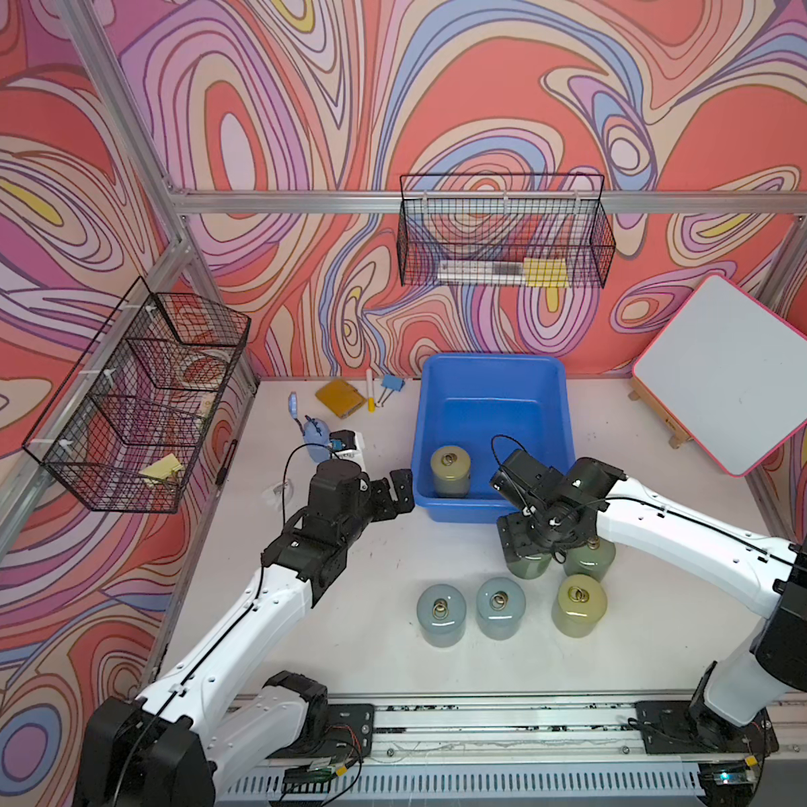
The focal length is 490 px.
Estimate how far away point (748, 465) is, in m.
0.961
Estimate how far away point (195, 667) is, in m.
0.445
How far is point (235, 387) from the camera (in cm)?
120.6
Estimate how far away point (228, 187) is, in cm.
90.0
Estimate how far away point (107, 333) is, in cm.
76.8
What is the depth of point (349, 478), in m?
0.616
